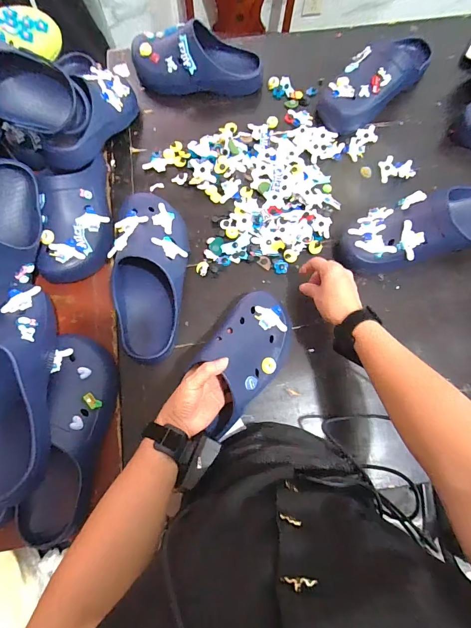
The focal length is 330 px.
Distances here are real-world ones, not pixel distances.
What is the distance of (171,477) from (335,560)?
231mm

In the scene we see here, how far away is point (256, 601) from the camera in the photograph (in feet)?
0.70

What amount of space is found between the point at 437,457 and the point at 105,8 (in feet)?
5.37

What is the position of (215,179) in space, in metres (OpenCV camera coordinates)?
(-0.040, -0.264, 0.653)

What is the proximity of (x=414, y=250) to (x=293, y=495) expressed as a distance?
1.380ft

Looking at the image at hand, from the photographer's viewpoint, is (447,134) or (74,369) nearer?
(74,369)

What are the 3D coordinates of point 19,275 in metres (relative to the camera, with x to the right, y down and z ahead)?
(-0.349, -0.062, 0.538)

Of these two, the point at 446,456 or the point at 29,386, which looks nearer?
the point at 446,456

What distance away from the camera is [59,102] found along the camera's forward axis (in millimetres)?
574

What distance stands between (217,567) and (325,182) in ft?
2.14

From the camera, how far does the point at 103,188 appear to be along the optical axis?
0.67 m

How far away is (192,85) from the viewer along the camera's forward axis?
707mm

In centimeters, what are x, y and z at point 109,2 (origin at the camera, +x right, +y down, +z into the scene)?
(-44.6, -110.2, 117.8)

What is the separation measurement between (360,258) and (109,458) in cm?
52.8

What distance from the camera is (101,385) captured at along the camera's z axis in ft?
1.74

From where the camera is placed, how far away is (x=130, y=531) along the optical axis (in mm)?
345

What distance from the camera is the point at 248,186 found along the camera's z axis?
2.161ft

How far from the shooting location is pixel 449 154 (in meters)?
0.72

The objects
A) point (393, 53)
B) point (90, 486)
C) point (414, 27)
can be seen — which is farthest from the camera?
point (414, 27)

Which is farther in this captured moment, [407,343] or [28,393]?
[407,343]

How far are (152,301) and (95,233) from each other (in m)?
0.17

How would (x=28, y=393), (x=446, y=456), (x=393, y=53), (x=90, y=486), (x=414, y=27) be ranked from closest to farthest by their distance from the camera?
(x=446, y=456) < (x=28, y=393) < (x=90, y=486) < (x=393, y=53) < (x=414, y=27)

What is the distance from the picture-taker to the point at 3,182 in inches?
20.81
